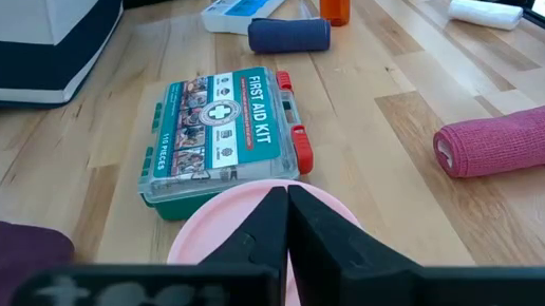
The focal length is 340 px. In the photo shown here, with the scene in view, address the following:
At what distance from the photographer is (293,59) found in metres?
0.458

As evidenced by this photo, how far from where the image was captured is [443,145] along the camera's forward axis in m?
0.285

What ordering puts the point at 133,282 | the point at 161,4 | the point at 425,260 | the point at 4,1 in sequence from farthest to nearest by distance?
1. the point at 161,4
2. the point at 4,1
3. the point at 425,260
4. the point at 133,282

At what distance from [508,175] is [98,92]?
0.475 metres

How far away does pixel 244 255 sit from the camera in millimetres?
63

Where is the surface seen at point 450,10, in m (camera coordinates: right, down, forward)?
(0.246, -0.198, 0.473)

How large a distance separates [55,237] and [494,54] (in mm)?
490

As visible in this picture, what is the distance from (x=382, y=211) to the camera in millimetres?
276

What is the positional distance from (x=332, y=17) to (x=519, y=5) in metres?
0.260

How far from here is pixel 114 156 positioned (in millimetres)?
355

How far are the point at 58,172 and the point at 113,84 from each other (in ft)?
0.547

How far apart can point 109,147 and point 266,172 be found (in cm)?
20.6

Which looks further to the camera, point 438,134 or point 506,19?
point 506,19

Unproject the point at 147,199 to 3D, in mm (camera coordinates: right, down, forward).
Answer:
(-98, 36, 263)

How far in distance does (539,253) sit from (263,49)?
36.4cm

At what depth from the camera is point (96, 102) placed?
436mm

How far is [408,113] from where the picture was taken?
0.357 m

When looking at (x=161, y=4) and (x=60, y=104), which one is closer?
(x=60, y=104)

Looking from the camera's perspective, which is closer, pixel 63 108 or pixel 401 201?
pixel 401 201

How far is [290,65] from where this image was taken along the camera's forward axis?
17.61 inches

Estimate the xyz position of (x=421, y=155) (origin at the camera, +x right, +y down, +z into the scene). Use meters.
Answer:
(0.135, 0.002, 0.314)

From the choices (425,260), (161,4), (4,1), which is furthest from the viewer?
(161,4)

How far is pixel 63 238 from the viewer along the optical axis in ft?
0.793
